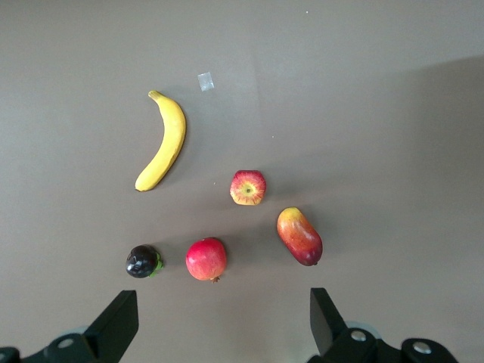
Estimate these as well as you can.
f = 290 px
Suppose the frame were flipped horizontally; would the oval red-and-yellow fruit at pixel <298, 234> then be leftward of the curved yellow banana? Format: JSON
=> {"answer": "yes"}
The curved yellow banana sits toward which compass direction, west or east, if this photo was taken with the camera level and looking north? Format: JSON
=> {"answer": "west"}
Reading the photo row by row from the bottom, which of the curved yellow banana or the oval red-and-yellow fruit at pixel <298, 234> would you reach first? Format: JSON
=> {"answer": "the oval red-and-yellow fruit"}
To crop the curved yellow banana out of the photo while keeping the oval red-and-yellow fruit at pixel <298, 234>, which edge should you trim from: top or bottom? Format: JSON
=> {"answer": "top"}
